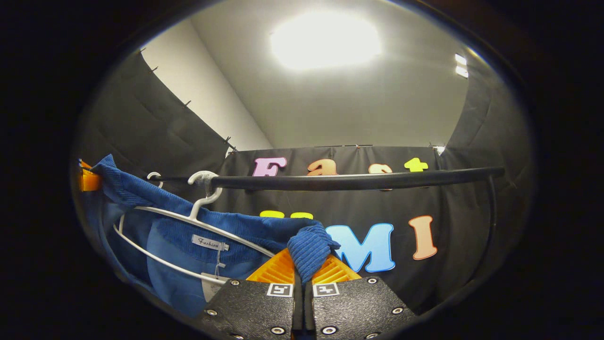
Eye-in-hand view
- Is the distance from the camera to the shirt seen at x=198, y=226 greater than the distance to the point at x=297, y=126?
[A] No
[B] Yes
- A
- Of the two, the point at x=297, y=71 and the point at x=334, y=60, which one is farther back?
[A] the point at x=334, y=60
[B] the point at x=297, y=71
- B
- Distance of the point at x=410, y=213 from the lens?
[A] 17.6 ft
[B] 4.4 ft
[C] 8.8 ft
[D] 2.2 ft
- D
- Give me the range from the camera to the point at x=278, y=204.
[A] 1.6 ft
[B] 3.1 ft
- B
